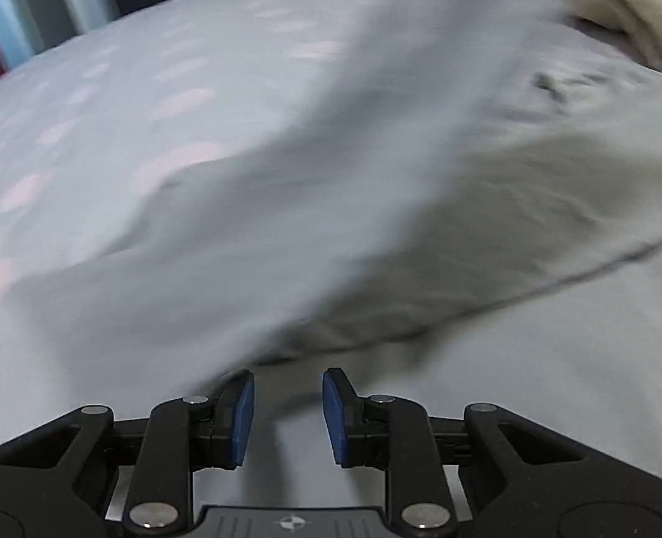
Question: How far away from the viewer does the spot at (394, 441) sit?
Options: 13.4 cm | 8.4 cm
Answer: 8.4 cm

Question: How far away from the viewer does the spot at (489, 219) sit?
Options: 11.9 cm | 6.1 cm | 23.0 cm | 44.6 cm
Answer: 23.0 cm

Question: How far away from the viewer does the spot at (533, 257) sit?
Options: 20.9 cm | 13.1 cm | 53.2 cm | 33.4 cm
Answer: 20.9 cm

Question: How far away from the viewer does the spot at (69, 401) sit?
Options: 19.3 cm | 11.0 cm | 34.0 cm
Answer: 19.3 cm

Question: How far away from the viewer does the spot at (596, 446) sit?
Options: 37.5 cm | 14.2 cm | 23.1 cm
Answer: 14.2 cm

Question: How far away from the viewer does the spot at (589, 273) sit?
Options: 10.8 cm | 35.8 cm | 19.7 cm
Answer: 19.7 cm

